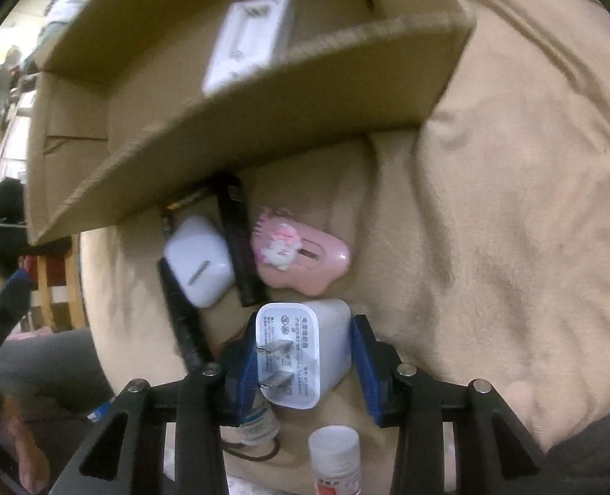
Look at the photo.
Depth check: is the cardboard box seen at 270,105 in front of the spot at 356,400 from the camera's point of view?
(A) Yes
(B) No
=> A
What depth would a depth sensor at the camera report for the spot at 231,298?
(A) 303 millimetres
(B) 213 millimetres
(C) 150 millimetres
=> C
Tell me whether the spot at 513,321 is closer to the camera than the spot at 174,199.
(A) Yes
(B) No
=> A
What distance is there between the cardboard box seen at 270,105 and the spot at 488,273?
(A) 239 millimetres
(B) 51 millimetres
(C) 111 millimetres
=> C
Is the spot at 319,372 less than 40 millimetres away from where the picture was taken?
(A) No
(B) Yes
=> A
how far away is the spot at 488,273 from the camera in this shot
(A) 95 millimetres
(B) 37 millimetres
(C) 59 millimetres
(D) 23 millimetres
=> A
